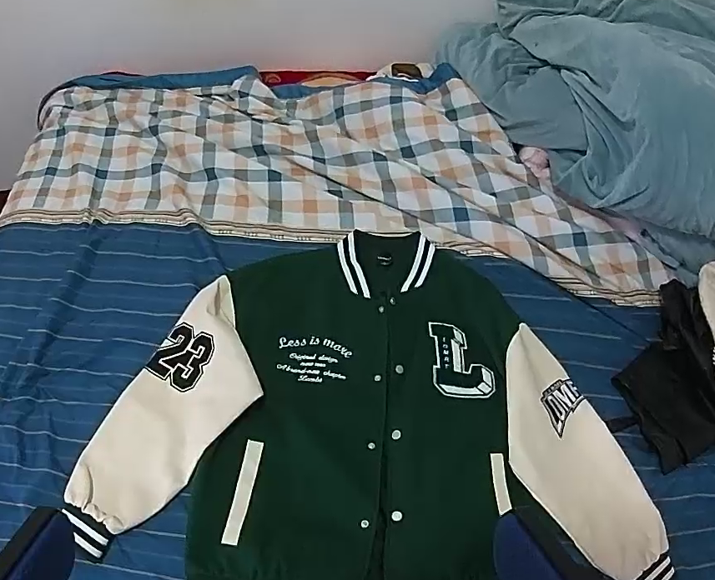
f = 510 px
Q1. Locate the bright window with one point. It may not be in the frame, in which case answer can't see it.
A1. can't see it

